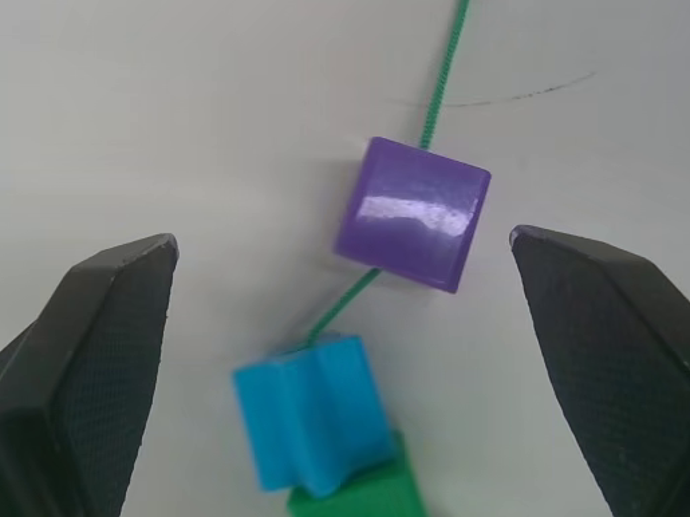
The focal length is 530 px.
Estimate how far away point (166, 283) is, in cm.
9.8
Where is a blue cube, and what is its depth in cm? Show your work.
Location: (311, 409)
Edges: (291, 353), (337, 489)
Span in pixels = √((337 - 291)² + (489 - 353)²) = 144 px
True span ≈ 3.3 cm
Depth = focal length · true span / span in pixels = 530 · 3.3 / 144 = 12.1 cm
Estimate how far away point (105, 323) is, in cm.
6.8
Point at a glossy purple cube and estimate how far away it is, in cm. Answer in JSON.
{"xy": [414, 210], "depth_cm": 12.0}
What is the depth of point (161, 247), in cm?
9.4
